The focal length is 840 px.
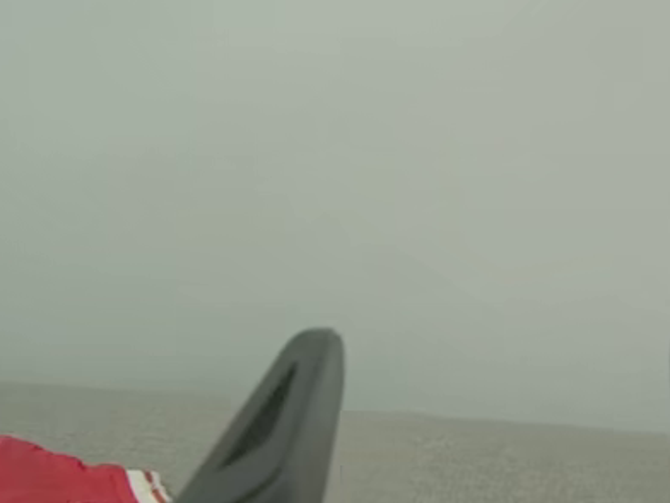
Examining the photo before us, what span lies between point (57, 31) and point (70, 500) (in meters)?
0.410

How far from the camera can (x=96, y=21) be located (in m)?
0.664

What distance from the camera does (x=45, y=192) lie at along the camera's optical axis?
2.353 ft

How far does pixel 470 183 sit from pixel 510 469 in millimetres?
262

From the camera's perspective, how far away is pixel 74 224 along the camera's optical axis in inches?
28.33

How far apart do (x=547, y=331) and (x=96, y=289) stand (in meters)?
0.370

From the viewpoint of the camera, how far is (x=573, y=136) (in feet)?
1.915

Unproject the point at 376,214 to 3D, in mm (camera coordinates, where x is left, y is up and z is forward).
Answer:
(-32, 28, 643)

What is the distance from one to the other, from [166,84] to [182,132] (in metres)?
0.036

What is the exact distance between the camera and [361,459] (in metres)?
0.423

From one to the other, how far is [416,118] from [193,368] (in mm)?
285

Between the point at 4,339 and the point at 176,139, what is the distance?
0.820ft

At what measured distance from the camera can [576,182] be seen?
0.592m

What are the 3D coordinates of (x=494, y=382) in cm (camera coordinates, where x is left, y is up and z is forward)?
(-12.7, -10.4, 65.6)

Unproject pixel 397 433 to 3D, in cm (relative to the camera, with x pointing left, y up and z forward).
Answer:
(-3.4, -10.0, 45.8)

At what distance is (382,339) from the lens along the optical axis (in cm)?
67.3

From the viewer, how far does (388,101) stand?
0.616 meters

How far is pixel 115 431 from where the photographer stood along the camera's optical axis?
477 mm
